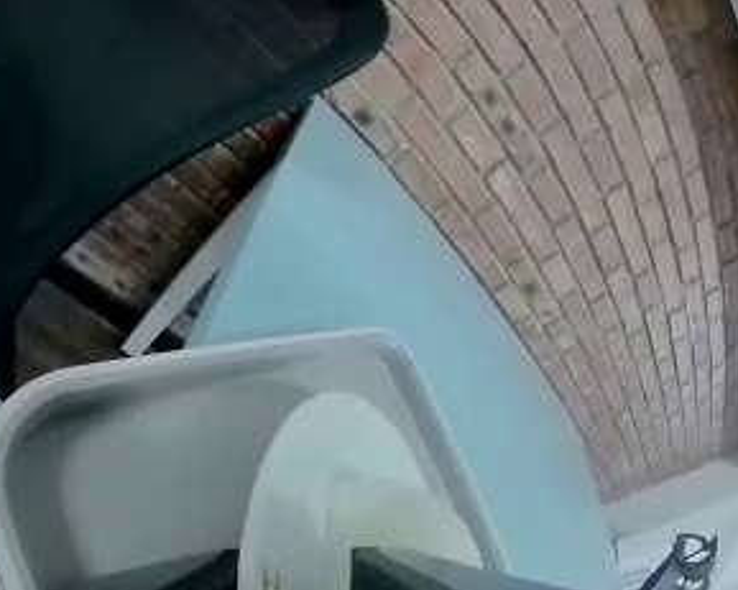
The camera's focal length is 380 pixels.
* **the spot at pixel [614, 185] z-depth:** 73.3cm
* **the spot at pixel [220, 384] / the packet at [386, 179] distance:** no packet in view
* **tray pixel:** [118, 455]
